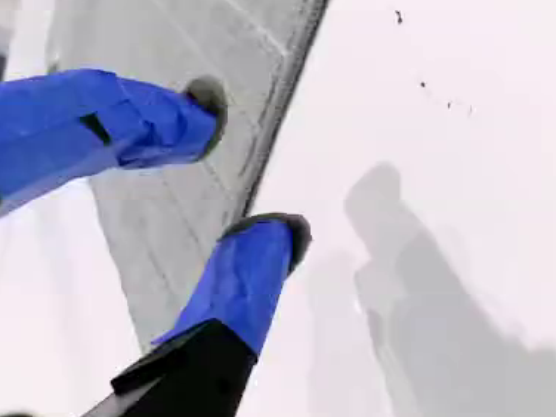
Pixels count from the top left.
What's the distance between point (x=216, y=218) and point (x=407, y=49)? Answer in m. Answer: 0.089 m
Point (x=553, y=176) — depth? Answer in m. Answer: Around 0.109 m.
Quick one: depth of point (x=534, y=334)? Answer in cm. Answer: The depth is 11.0 cm.
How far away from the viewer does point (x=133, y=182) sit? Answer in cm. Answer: Looks like 28.4 cm.
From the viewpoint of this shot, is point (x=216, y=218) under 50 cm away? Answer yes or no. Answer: Yes
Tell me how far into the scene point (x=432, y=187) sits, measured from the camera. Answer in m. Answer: Approximately 0.133 m.
